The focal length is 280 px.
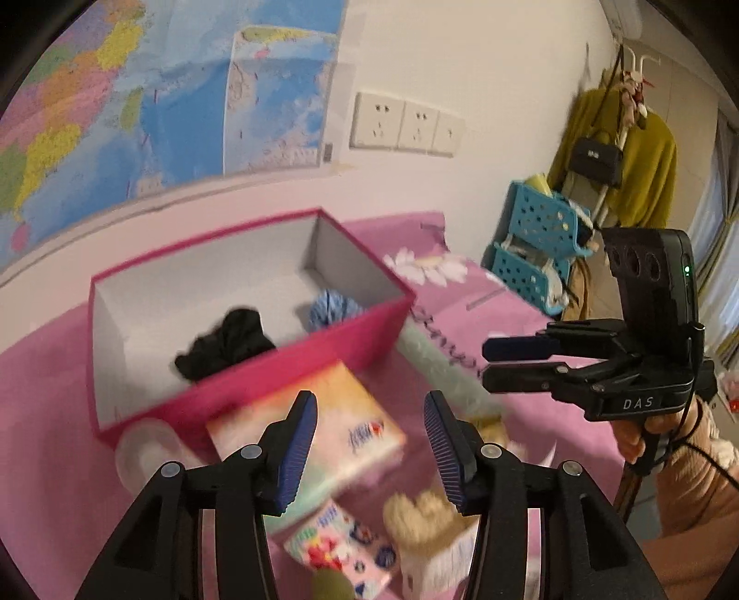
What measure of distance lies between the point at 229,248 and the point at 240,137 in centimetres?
13.3

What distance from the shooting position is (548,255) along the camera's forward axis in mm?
694

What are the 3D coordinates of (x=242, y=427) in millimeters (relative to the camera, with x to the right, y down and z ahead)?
(-89, 72, 173)

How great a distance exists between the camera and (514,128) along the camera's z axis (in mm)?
522

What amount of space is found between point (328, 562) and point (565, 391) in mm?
183

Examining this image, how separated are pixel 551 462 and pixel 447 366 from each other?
0.170 metres

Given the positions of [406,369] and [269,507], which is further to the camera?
[406,369]

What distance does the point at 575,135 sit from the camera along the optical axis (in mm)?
669

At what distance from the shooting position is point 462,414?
0.900 feet

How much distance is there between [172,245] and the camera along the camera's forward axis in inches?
9.09

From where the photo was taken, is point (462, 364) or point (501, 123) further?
point (501, 123)

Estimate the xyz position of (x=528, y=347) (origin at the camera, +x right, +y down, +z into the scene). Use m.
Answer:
(0.112, 0.018, 0.179)

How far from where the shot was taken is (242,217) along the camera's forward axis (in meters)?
0.320

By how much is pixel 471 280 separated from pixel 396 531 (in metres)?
0.418

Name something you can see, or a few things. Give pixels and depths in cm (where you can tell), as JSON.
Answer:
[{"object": "black scrunchie", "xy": [227, 344], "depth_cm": 23.3}, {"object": "open pink box", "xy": [296, 369], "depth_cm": 20.5}, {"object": "map", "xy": [138, 102]}, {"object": "blue checked scrunchie", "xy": [330, 307], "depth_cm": 28.8}, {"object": "tissue pack", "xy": [333, 429], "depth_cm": 18.7}, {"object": "beige plush toy", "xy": [425, 513], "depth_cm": 14.7}]

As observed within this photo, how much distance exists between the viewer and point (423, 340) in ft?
1.117

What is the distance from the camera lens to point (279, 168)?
308 millimetres

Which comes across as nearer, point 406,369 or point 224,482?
point 224,482
